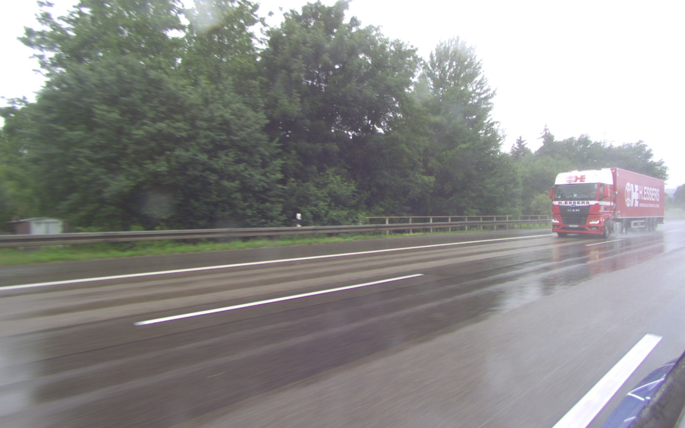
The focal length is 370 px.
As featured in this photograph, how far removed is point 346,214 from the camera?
22054 millimetres

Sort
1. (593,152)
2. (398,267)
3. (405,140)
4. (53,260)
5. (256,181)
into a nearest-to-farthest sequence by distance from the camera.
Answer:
(398,267), (53,260), (256,181), (405,140), (593,152)

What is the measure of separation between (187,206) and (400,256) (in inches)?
394

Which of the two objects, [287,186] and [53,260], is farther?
[287,186]

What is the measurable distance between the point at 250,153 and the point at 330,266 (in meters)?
11.2

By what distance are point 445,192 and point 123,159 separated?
31590 millimetres

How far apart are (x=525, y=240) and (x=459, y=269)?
10561 millimetres

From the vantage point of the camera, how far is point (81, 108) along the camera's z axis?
13.1 m

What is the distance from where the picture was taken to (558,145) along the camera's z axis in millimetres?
79926

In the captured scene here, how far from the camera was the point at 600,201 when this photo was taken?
66.6 feet

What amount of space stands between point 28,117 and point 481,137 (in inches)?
1213

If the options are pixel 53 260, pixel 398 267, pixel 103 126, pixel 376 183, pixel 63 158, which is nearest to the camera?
pixel 398 267

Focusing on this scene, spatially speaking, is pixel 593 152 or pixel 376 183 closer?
pixel 376 183

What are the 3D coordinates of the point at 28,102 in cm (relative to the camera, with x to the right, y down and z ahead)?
(-1108, -380, 1302)

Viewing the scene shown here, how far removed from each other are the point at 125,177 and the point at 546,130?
274ft

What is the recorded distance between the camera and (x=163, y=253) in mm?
11740

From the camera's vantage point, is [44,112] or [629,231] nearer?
[44,112]

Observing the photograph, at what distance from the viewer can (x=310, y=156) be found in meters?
23.1

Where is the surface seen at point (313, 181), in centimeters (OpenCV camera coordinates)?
(-171, -186, 2226)

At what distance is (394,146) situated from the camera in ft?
77.5

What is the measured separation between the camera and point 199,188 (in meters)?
16.7

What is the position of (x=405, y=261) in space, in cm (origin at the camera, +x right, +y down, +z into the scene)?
(179, 130, 1053)

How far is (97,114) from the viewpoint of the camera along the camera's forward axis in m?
12.7
